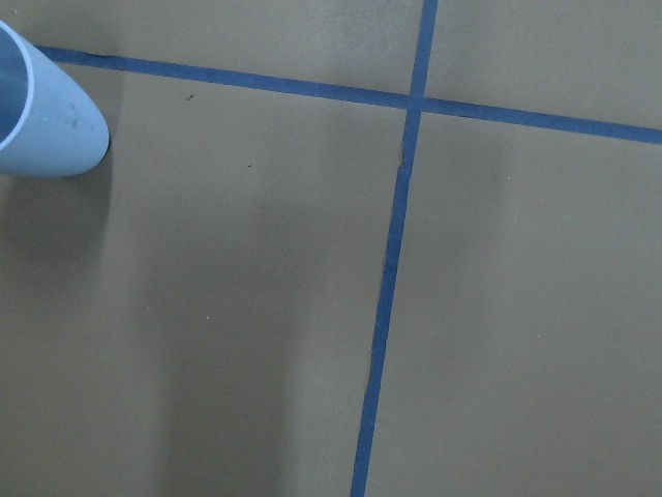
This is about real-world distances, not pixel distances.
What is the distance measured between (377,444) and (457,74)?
27.0cm

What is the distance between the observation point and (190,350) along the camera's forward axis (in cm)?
34.3

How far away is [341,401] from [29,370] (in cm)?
22.7

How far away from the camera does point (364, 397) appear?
0.34 meters

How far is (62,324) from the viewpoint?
34.5cm

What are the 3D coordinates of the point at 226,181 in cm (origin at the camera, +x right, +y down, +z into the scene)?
(-7.6, -4.7, 34.3)

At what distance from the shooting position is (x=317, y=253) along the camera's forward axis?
34.2 centimetres

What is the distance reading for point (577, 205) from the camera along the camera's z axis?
338 millimetres

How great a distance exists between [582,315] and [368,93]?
218 mm

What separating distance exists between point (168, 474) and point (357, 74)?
12.50 inches

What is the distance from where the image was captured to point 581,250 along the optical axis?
338 millimetres

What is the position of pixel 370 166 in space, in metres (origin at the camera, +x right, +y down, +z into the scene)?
(0.027, -0.058, 0.341)

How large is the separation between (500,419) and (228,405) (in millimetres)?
194

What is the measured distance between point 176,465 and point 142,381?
6.5 cm

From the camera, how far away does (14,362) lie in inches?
13.59

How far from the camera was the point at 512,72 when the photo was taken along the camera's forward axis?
0.34 metres

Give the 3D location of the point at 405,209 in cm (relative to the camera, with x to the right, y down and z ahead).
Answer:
(5.2, -2.6, 34.0)

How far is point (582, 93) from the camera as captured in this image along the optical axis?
33.8cm
